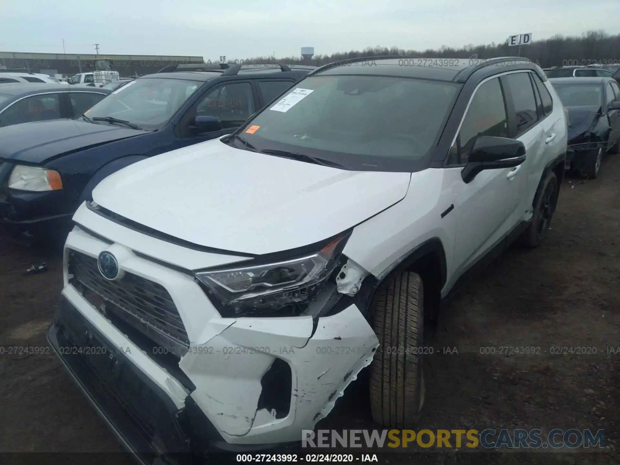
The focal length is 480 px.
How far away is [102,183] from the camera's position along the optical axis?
2660 mm

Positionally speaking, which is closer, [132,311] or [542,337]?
[132,311]

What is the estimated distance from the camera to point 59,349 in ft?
7.79

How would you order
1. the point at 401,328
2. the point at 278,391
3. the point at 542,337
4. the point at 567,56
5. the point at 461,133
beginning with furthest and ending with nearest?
the point at 567,56 → the point at 542,337 → the point at 461,133 → the point at 401,328 → the point at 278,391

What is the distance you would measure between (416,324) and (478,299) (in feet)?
5.93

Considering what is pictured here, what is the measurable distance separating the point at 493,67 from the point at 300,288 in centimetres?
252

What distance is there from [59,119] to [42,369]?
3392 millimetres

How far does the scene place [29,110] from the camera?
674 cm

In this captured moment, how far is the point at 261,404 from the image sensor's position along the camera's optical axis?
71.2 inches

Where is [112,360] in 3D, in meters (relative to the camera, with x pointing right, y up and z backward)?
(-0.84, -0.54, -2.04)

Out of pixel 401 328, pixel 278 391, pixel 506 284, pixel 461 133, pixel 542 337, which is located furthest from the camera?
pixel 506 284

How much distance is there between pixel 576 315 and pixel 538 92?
6.53ft

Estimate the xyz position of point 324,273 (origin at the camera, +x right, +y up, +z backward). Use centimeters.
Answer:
(6, -16, -190)

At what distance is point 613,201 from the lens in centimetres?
644

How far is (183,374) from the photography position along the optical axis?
1.86 m

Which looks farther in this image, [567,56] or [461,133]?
[567,56]

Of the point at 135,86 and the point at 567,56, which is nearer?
the point at 135,86

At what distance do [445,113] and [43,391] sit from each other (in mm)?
2823

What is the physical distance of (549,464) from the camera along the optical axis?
7.50ft

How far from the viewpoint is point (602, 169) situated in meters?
8.33

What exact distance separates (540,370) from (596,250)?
245 centimetres

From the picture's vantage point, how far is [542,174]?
417 centimetres

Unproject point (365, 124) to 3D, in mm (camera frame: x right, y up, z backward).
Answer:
(345, 671, -2965)
